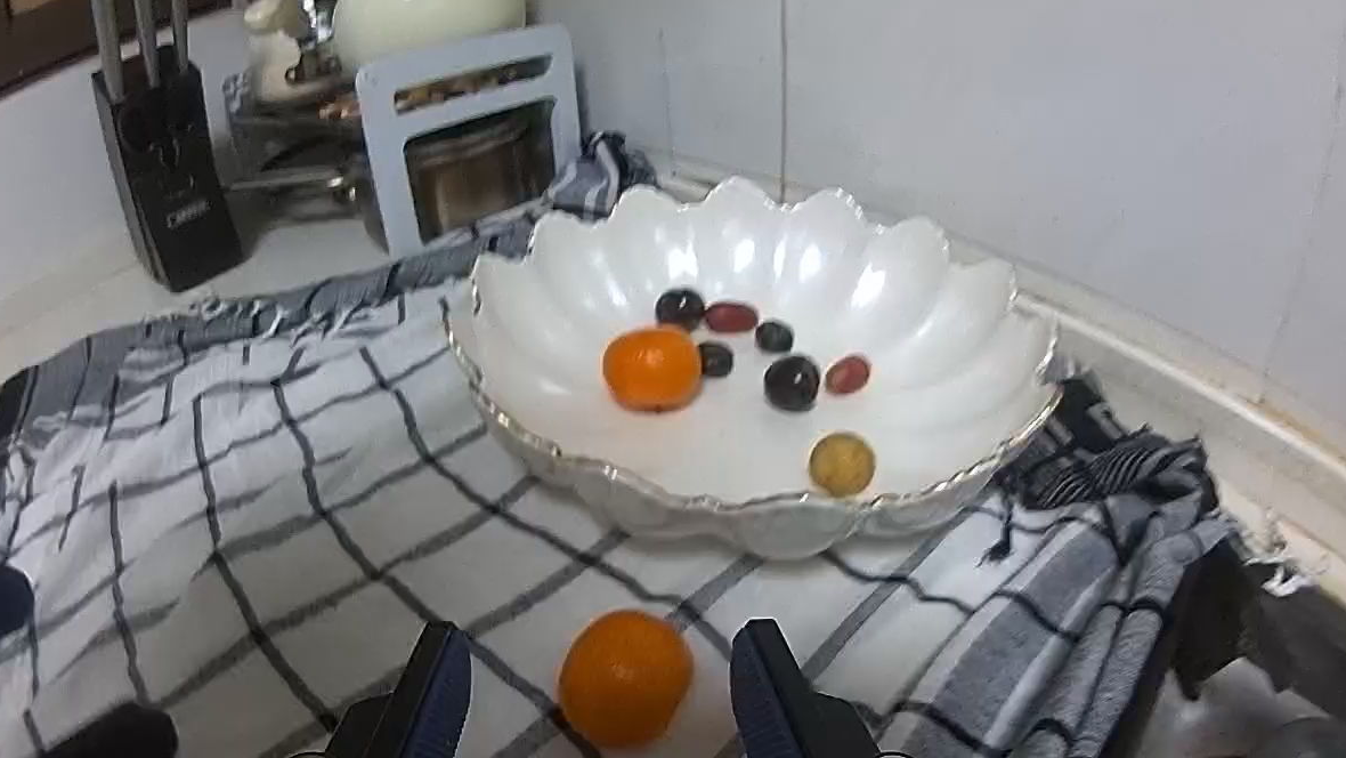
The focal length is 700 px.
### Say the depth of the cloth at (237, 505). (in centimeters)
32.3 cm

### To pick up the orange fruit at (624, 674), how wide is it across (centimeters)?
3.8 cm

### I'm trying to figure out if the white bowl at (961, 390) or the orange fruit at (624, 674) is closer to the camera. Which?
the orange fruit

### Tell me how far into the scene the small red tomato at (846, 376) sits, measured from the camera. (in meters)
0.339 m

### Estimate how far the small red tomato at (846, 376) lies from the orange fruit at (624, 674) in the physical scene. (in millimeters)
209 mm

